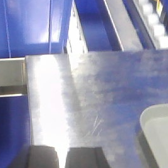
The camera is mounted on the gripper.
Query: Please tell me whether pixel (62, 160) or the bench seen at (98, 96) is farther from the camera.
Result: The bench seen at (98, 96).
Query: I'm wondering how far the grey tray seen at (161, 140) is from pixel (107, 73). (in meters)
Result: 0.138 meters.
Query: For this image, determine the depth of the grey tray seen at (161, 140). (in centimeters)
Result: 38.8 centimeters.
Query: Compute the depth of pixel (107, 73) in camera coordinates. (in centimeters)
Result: 48.1 centimeters.
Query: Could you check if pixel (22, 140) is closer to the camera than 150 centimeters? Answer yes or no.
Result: Yes.
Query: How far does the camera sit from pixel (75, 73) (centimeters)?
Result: 47.6 centimeters.
